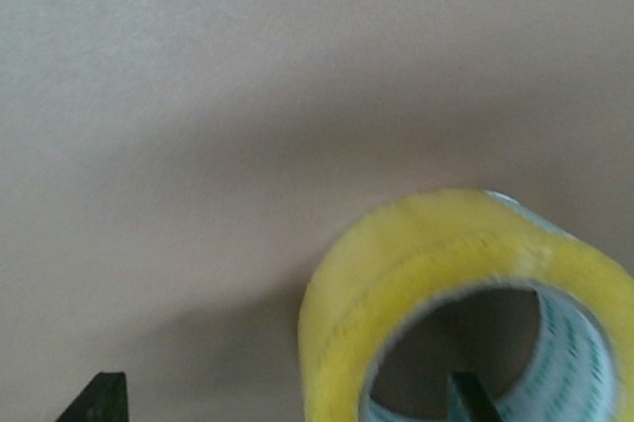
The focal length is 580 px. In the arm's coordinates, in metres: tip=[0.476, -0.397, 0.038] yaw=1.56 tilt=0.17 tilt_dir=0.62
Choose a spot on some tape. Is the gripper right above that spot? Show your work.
Tape: at (588, 394)
Spot straight below the gripper: (283, 321)
Error right in the image ≈ 0.096 m
Error up in the image ≈ -0.016 m
Image right, in the arm's axes = (cos(yaw), sin(yaw)) = (cos(1.56), sin(1.56)) = (0.011, 1.000)
Image up, in the arm's axes = (-sin(yaw), cos(yaw)) = (-1.000, 0.011)
Move = error right × image right + error up × image up = 0.096 × (0.011, 1.000) + (-0.016) × (-1.000, 0.011) = (0.017, 0.096) m
Goal = tip + move = (0.476, -0.397) + (0.017, 0.096) = (0.493, -0.301) m
Length of the move = √(0.017² + 0.096²) = 0.097 m
Lined up (within 0.02 m)? 0.097 ≥ 0.02, so no
